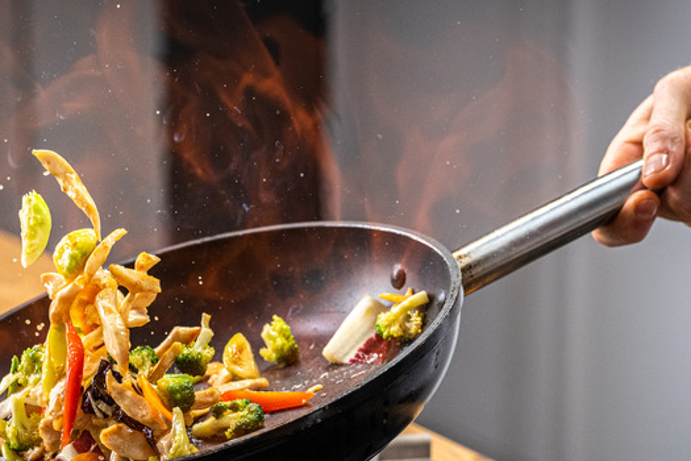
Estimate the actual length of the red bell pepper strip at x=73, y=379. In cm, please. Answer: 5.9 cm
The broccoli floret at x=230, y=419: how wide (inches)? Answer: 0.7 in
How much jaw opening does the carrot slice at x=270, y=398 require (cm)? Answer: 1.0 cm
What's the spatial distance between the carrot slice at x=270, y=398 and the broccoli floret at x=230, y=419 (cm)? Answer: 3.4 cm
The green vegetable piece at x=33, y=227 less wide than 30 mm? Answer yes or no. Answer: Yes
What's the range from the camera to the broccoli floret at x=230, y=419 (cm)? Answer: 78.6 cm
